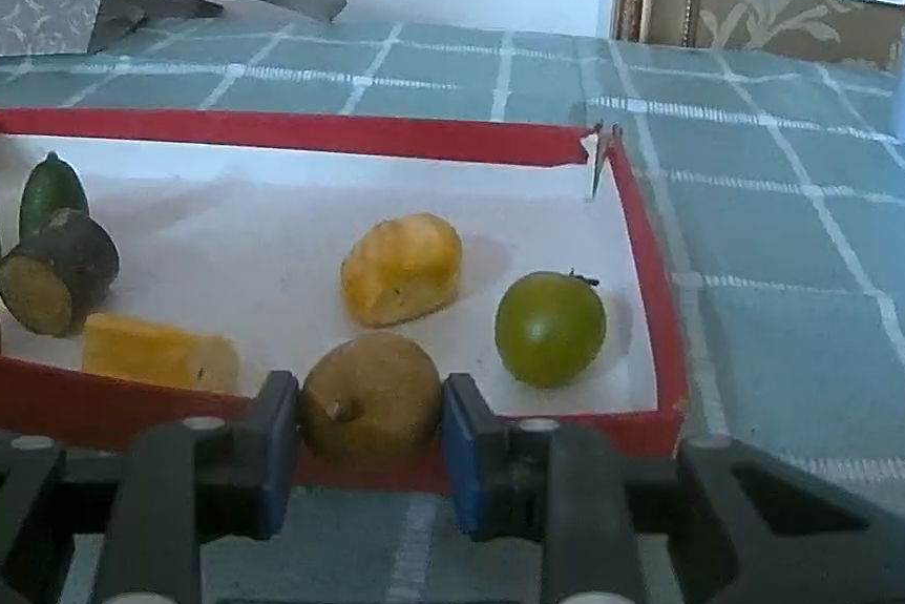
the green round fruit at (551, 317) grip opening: 3.5 cm
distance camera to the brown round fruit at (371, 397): 13.6 cm
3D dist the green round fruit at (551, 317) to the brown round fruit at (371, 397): 11.0 cm
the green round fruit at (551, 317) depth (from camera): 23.2 cm
